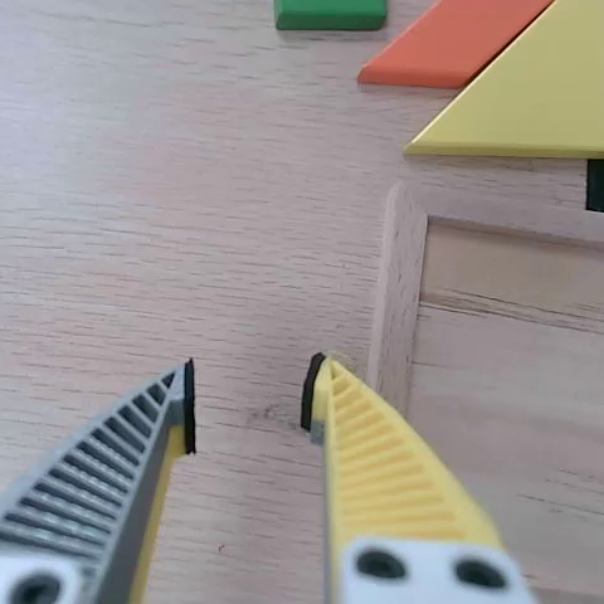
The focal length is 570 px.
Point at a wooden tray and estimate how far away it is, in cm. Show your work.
Position in the image: (399, 290)
Edges: (502, 200), (502, 532)
Size in pixels = 532 - 200 = 332 px
Physical size ≈ 9.9 cm
Depth = focal length × physical size / size in pixels = 570 × 9.9 / 332 = 17.0 cm
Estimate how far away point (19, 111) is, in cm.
17.5
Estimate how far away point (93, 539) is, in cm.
8.2
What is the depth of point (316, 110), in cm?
18.1
